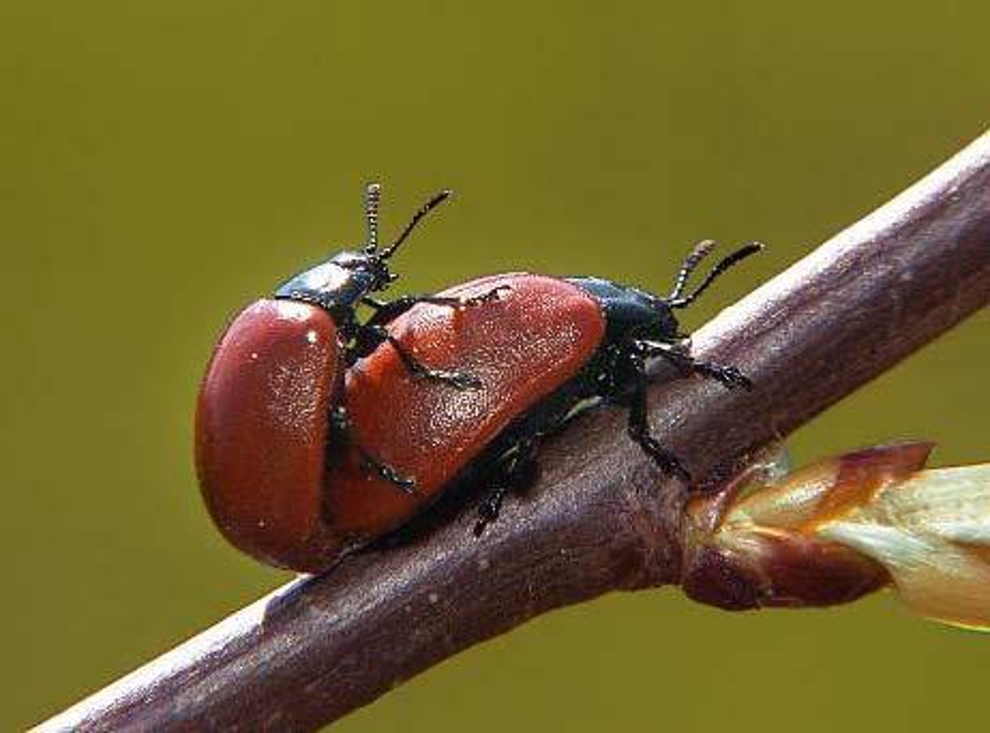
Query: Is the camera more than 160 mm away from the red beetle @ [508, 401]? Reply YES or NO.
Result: NO
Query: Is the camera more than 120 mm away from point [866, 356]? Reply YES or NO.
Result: NO
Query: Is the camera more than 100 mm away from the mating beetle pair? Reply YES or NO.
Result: NO
